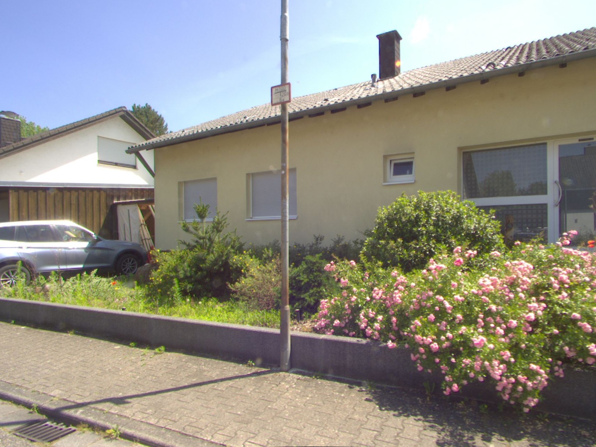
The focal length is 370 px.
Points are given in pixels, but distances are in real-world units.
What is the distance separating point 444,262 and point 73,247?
31.6ft

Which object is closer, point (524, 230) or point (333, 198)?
point (524, 230)

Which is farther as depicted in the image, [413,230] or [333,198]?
[333,198]

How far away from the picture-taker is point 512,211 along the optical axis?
22.3ft

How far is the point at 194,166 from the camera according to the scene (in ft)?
36.8

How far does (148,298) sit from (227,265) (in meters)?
1.64

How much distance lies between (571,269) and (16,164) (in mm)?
17647

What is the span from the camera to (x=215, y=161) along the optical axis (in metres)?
10.7

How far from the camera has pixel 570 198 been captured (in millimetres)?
6279

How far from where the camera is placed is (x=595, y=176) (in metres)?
6.13

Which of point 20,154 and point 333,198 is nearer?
point 333,198

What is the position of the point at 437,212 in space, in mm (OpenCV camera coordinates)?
(1829, -145, 4718)

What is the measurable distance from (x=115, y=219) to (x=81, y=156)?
14.2 feet

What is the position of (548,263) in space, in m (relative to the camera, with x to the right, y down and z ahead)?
(2.30, 0.35, 3.26)

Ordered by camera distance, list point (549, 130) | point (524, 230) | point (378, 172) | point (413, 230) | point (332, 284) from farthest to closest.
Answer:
point (378, 172) > point (524, 230) > point (549, 130) > point (332, 284) > point (413, 230)

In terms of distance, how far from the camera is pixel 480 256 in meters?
3.78

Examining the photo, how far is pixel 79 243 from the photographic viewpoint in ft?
32.8

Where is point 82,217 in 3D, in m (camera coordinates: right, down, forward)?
(-7.60, -0.19, 13.28)

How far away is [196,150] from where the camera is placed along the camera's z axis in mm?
11087

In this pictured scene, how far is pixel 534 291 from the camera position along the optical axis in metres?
3.17

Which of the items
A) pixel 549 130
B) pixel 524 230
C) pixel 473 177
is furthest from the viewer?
pixel 473 177

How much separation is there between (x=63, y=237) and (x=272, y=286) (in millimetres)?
7040

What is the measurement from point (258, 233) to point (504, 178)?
5.88 metres
